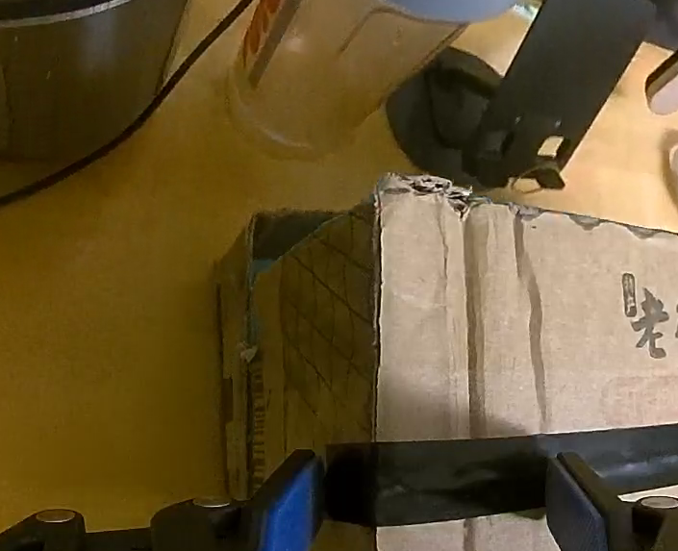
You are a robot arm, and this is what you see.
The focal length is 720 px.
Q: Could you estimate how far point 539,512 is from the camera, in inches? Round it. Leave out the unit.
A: 5
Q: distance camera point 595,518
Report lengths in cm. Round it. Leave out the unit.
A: 10
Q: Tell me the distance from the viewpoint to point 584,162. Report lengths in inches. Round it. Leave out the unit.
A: 17
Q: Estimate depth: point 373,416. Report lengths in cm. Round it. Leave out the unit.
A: 13
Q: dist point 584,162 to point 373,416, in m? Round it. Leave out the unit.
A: 0.35
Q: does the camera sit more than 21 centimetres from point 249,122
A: yep
